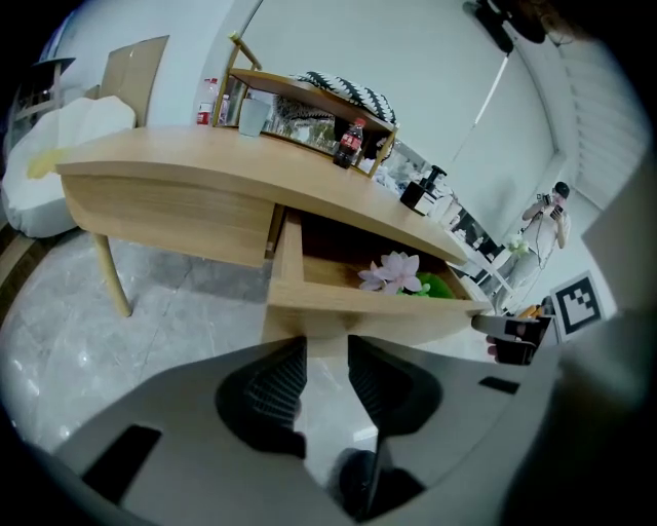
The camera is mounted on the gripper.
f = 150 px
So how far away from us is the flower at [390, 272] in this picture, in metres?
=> 0.199 m
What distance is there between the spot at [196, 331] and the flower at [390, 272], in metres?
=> 0.515 m
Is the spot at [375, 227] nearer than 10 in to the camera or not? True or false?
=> true
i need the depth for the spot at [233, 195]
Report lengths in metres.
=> 0.140 m
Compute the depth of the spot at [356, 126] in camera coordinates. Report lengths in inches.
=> 14.8 in
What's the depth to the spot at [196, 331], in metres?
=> 0.345 m
